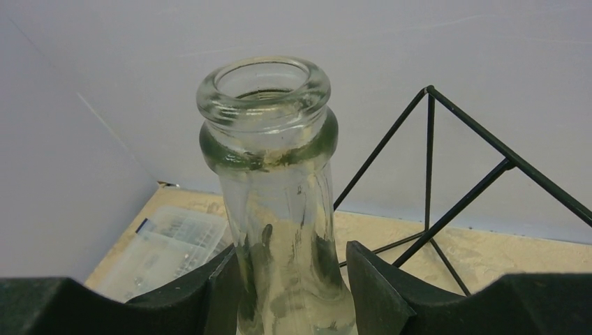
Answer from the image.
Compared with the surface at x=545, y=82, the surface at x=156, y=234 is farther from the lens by 212 millimetres.
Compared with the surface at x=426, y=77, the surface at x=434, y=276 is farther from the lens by 69 millimetres.
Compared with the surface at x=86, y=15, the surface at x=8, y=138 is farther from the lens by 58 millimetres.
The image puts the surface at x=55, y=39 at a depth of 398 millimetres.
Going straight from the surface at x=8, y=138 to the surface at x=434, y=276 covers 573 millimetres.
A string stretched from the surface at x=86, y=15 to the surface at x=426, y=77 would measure 383 millimetres.
